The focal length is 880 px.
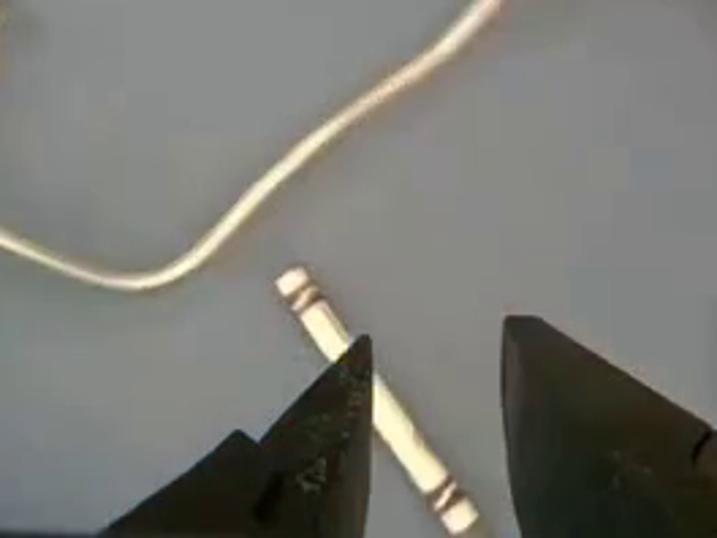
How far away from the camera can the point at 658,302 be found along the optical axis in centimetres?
23.6

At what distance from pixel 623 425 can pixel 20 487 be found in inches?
7.41

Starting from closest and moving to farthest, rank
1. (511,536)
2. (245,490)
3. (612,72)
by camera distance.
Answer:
(245,490)
(511,536)
(612,72)

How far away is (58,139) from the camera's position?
0.790 ft

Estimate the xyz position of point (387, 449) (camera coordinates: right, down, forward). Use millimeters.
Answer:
(7, 46, 228)

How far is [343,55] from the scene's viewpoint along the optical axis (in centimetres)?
24.6

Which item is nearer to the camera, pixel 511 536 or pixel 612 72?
pixel 511 536

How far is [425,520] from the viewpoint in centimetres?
22.6

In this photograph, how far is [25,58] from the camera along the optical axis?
24.5 cm

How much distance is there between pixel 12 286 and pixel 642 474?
201 mm

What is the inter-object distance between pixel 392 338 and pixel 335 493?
16.7cm

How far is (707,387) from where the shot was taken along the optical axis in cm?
23.2

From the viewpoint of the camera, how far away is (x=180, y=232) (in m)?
0.24

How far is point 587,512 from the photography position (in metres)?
0.08

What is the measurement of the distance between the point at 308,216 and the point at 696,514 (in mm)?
182

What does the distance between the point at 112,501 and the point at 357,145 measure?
11.3 centimetres

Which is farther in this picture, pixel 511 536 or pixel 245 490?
pixel 511 536

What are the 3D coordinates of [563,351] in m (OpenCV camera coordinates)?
(0.022, 0.009, 0.095)

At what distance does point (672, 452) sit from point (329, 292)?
0.545 feet

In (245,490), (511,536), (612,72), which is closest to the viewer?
(245,490)

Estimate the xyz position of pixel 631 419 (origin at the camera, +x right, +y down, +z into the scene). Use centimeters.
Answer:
(2.4, 1.3, 7.9)

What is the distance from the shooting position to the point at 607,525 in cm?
7.3

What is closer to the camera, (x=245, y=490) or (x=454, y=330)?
(x=245, y=490)
